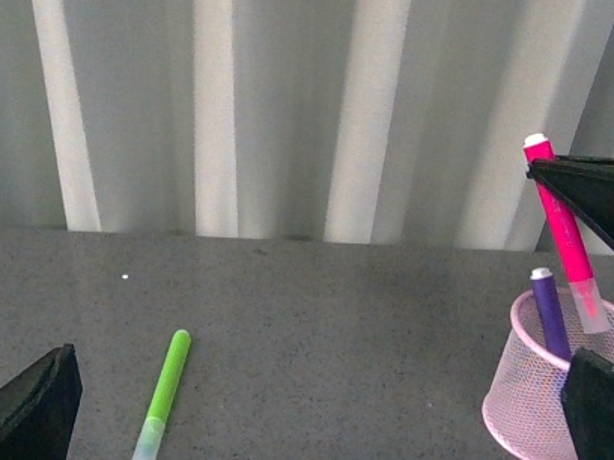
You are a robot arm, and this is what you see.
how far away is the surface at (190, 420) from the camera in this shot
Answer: 431 millimeters.
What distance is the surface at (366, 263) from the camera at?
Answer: 647 millimeters.
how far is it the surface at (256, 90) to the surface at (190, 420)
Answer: 314 millimeters.
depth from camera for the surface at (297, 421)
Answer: 441 millimeters.
